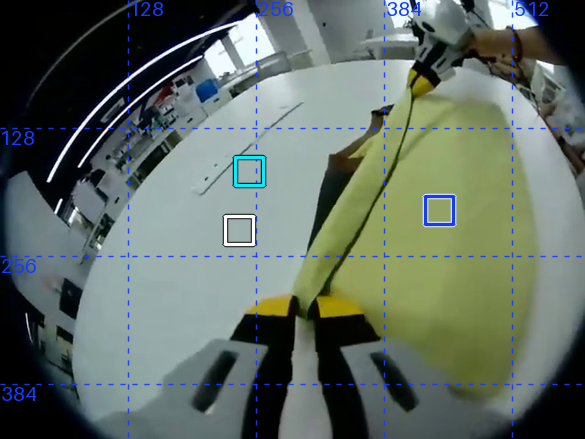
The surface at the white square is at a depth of 19.8 cm.
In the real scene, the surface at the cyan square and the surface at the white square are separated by 10.7 cm, point to point.
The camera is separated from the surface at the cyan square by 26.8 cm.
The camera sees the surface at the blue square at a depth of 12.7 cm.
